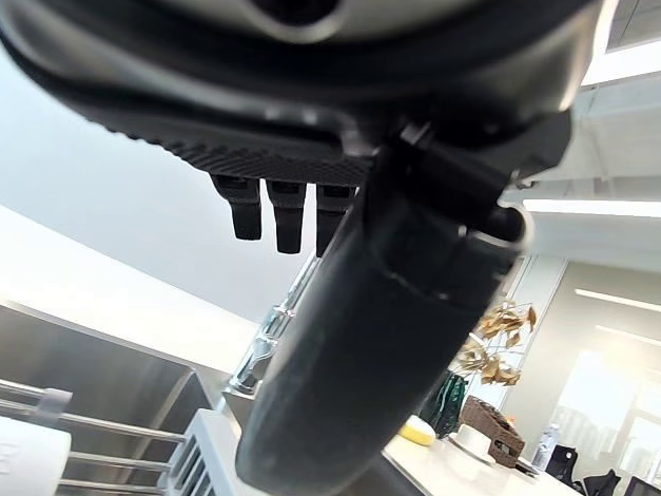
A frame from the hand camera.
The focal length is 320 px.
What is the distance between the camera and point (409, 237) (centimeters)?
Estimated at 6.8 cm.
From where the camera stands, is point (334, 144) or point (58, 282) closer?
It looks like point (334, 144) is nearer.
What's the depth to point (352, 367) (centimeters)?
I'd say 7.9 cm.
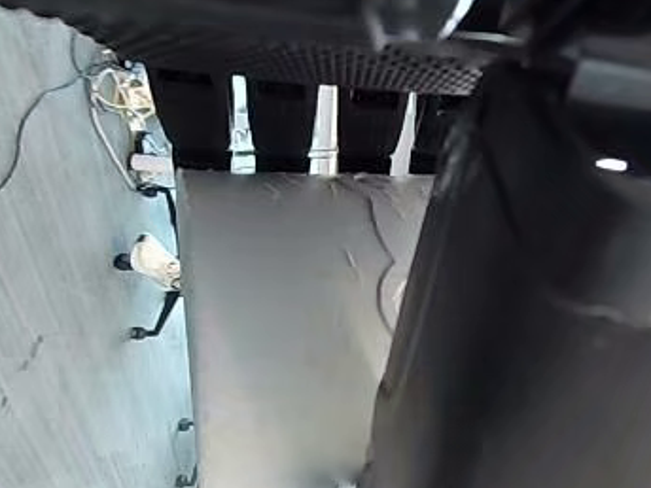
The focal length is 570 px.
What is the distance between the camera and point (303, 398) (centimeters)?
Estimated at 10.5 cm.
From where the camera stands, is point (436, 324) or point (260, 422) closer?
It looks like point (436, 324) is nearer.
What's the depth to point (4, 275) (centimeters)?
I'd say 144.6 cm.
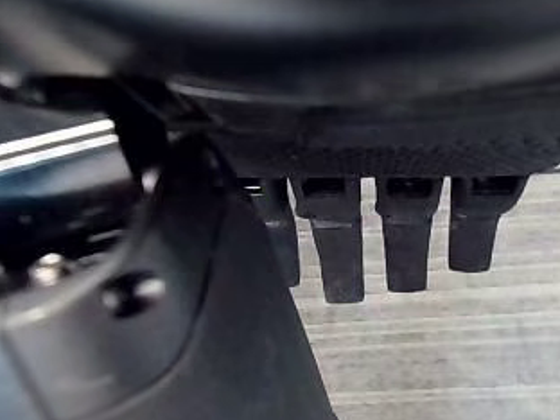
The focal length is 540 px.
What is the distance between the camera and point (451, 169) (centimeters)?
Estimated at 8.4 cm.
From where the camera stands, is point (453, 349) or point (275, 146) closer?
It looks like point (275, 146) is nearer.
What's the depth to point (60, 187) (centimeters)?
I'd say 6.2 cm.
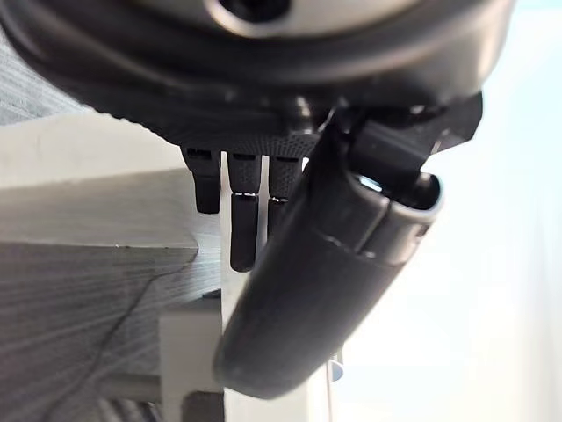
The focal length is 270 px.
What is the distance between the camera and point (338, 127) (centimeters)?
Estimated at 5.1 cm.
From where the camera stands, is point (191, 137) or point (59, 351) closer?
It looks like point (191, 137) is nearer.
What's the depth to point (48, 355) (centimeters)?
I'd say 68.4 cm.
